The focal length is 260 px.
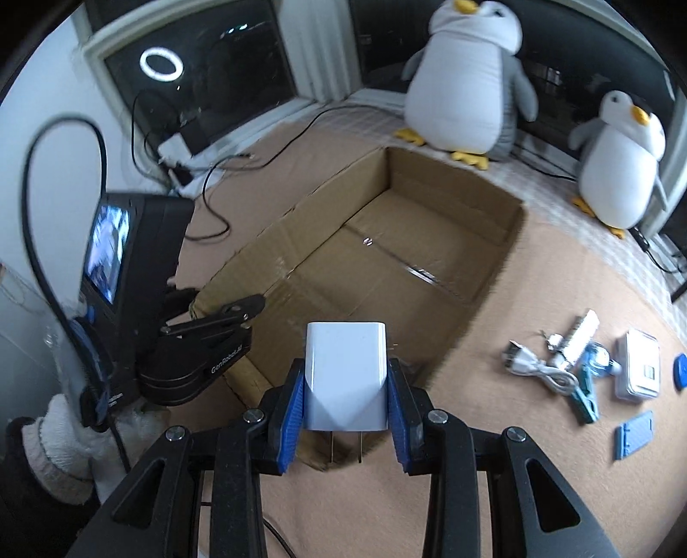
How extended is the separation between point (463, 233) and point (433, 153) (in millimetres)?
181

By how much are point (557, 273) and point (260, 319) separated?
0.31 m

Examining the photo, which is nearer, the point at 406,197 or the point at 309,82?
the point at 406,197

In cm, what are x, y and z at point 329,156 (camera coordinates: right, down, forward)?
(-2.3, -21.9, 36.9)

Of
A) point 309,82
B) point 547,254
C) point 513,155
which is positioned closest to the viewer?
point 547,254

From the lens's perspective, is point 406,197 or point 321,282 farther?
point 406,197

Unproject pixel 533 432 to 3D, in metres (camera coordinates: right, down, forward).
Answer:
(0.155, 0.110, 0.155)

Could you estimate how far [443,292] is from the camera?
22.4cm

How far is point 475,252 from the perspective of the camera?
0.24 meters

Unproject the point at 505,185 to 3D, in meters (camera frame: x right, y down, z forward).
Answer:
(0.222, -0.155, 0.294)

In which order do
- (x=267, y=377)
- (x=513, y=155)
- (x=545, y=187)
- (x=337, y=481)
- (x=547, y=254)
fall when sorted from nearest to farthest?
(x=337, y=481)
(x=267, y=377)
(x=547, y=254)
(x=545, y=187)
(x=513, y=155)

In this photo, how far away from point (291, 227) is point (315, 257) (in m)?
0.04

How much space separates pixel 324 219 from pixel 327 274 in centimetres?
5.5

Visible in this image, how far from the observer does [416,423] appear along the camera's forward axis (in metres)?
0.07

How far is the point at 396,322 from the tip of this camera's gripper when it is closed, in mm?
100

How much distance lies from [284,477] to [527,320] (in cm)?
25.1

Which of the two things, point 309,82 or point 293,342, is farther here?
point 309,82

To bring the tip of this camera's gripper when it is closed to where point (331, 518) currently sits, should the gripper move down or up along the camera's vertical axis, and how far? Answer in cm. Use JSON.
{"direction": "down", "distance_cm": 13.3}

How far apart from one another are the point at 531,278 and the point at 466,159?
0.685 ft

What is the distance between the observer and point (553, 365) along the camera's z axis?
16.8cm

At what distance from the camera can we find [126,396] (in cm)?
8.9

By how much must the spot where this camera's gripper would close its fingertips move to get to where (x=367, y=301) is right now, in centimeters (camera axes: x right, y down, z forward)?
(1.9, -3.3, 10.3)

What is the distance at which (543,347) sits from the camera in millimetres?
188

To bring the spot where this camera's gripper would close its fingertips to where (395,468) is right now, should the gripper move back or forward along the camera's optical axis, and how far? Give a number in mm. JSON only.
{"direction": "forward", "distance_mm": 36}

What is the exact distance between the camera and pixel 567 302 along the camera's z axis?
201 millimetres

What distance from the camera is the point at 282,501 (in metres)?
0.16

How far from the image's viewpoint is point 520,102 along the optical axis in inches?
8.99
